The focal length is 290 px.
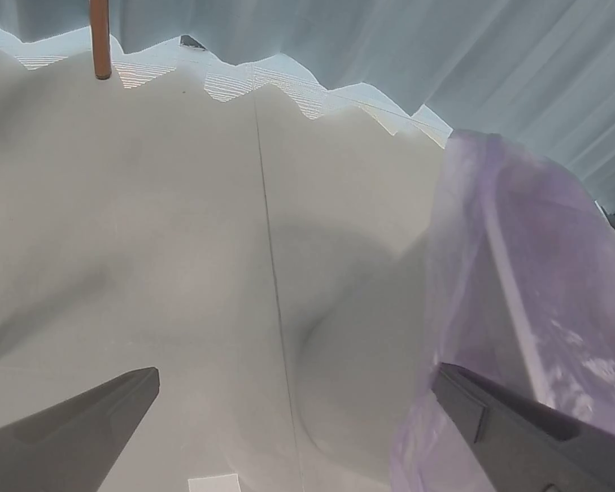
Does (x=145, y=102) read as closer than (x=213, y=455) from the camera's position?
No

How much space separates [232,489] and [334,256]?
27.4cm

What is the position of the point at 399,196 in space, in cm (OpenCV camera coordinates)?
(16.1, -8.6, 49.7)

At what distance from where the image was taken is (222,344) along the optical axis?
26.5 cm

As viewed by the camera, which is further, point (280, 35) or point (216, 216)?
point (280, 35)

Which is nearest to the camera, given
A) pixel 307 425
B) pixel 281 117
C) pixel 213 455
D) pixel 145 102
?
pixel 213 455

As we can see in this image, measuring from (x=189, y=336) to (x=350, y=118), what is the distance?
51.0cm

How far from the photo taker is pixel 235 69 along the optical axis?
1.634ft

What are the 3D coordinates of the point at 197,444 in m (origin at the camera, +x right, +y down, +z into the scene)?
(-0.091, 0.171, 0.213)

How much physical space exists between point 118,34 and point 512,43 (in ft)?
2.627

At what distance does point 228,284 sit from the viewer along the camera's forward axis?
0.971 ft

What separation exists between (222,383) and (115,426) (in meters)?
0.198

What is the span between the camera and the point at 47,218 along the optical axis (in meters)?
0.239

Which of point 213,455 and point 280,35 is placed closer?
point 213,455

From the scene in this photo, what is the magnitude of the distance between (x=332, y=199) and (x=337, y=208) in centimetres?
1.7

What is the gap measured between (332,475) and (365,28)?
24.24 inches

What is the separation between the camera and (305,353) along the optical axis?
0.294 meters

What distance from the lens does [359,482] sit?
247 millimetres

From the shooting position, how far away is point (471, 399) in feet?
0.231

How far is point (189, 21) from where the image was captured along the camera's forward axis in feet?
1.350

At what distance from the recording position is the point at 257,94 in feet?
1.595

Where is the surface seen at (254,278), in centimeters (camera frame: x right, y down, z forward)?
(-5.7, 3.5, 31.2)

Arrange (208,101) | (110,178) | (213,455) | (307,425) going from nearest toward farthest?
(213,455) < (307,425) < (110,178) < (208,101)
